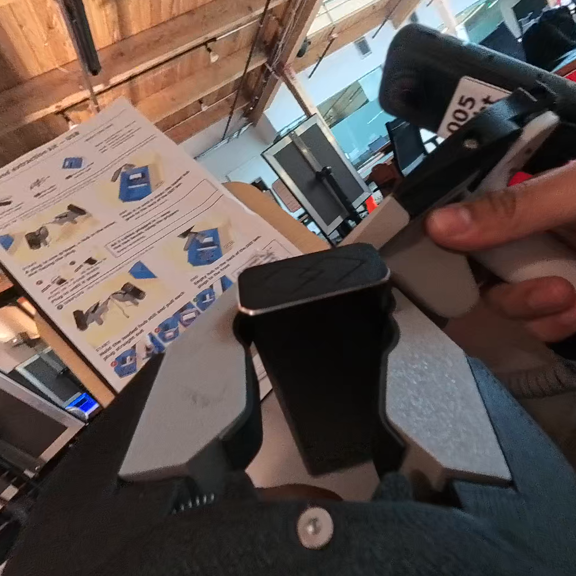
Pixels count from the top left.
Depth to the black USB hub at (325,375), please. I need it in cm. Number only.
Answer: 11.4
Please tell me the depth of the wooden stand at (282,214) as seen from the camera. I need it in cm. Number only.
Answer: 48.7
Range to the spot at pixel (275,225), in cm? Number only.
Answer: 47.5
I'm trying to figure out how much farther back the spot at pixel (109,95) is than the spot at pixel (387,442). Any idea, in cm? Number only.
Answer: 446.7
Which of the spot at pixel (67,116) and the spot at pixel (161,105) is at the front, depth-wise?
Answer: spot at pixel (67,116)
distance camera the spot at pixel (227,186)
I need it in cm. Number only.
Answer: 50.6
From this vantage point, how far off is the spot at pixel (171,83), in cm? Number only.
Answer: 523.3
